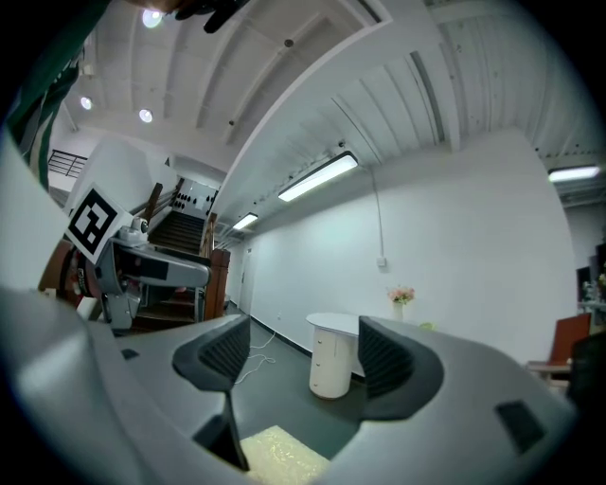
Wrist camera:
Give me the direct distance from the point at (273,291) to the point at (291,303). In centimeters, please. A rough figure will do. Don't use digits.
Sixty-eight centimetres
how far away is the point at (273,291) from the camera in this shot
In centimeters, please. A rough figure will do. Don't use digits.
Two hundred ninety-one centimetres
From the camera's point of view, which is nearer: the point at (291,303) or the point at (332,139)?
The point at (332,139)
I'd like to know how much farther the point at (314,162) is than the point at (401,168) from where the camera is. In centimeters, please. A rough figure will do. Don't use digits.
Thirty-nine centimetres
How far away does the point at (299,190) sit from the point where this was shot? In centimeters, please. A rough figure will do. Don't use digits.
One hundred eighty-nine centimetres
